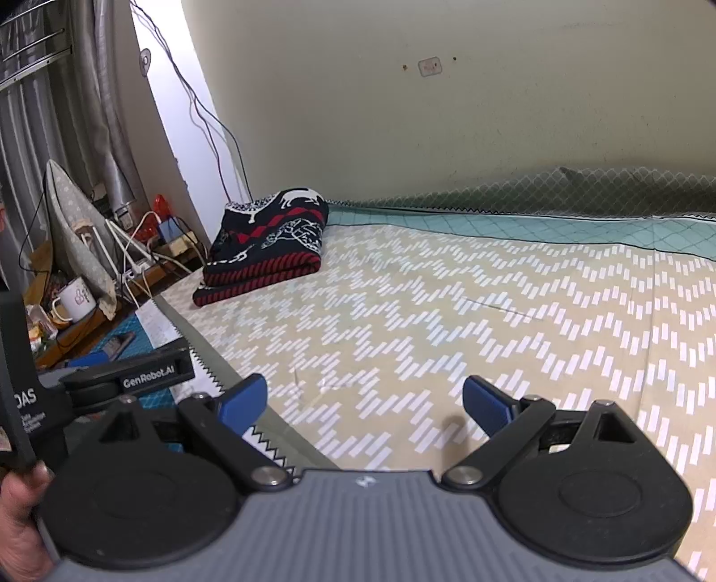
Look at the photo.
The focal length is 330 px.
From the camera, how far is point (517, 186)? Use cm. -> approximately 37.6 cm
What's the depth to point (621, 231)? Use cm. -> approximately 26.1 cm
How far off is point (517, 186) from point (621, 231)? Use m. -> approximately 0.153 m
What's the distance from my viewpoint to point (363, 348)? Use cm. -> approximately 24.2 cm
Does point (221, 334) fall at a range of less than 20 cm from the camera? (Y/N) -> N
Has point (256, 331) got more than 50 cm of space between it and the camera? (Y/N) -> N
